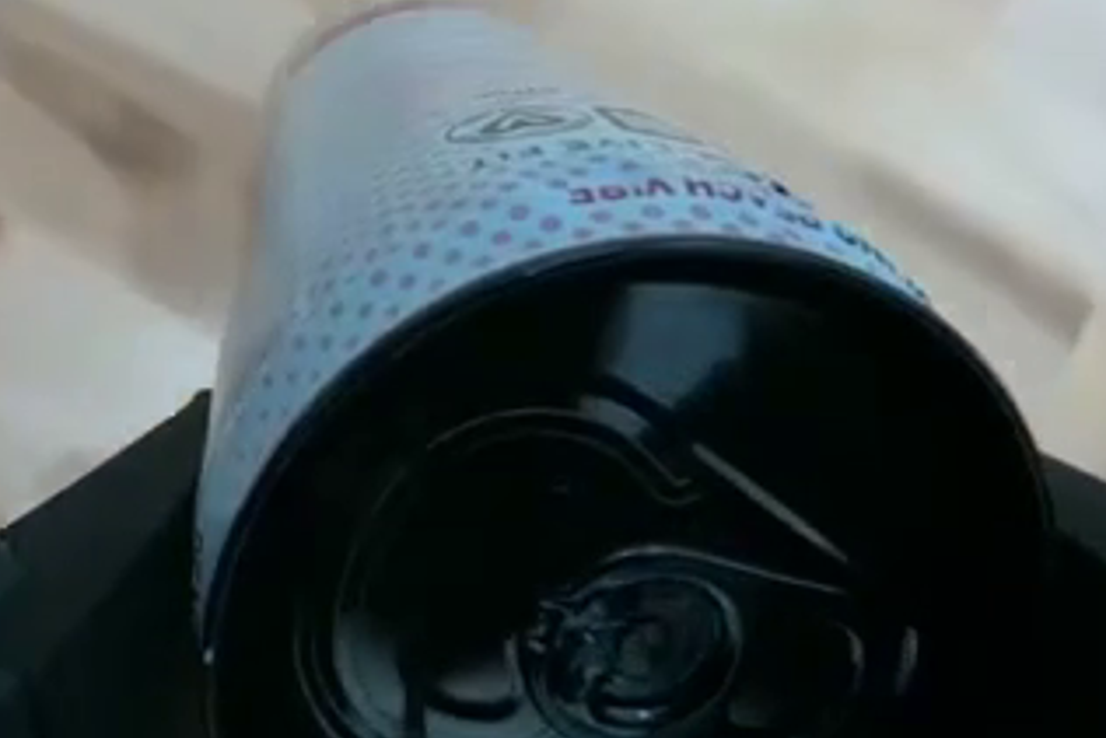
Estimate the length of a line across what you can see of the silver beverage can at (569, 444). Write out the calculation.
Real size ≈ 5.4 cm
Endpoints: (208, 444), (1030, 444)
Size in pixels = 1030 - 208 = 822 px
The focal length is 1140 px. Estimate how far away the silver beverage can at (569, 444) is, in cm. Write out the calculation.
Depth = focal length * real size / size in pixels = 1140 * 5.4 / 822 = 7.5 cm
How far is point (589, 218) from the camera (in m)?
0.072
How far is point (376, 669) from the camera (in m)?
0.075
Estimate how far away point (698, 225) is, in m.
0.070
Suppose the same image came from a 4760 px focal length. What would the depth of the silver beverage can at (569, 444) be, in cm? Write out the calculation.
Depth = focal length * real size / size in pixels = 4760 * 5.4 / 822 = 31.3 cm
